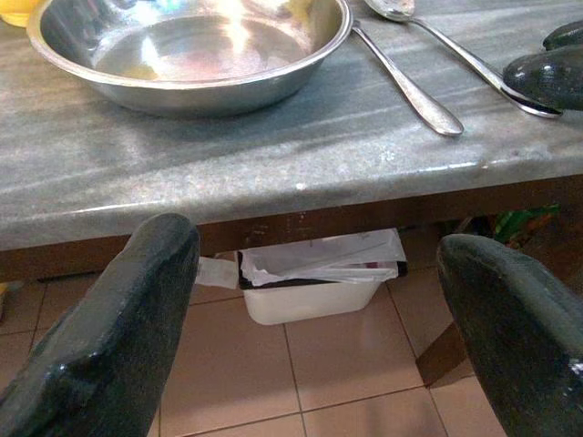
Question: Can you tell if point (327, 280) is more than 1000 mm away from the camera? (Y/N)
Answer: N

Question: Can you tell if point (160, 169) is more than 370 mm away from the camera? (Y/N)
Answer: N

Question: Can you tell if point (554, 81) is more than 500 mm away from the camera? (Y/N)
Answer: N

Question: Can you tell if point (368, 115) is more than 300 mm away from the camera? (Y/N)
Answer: N

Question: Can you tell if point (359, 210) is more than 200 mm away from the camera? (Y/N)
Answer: N

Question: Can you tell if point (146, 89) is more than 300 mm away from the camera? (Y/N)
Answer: N

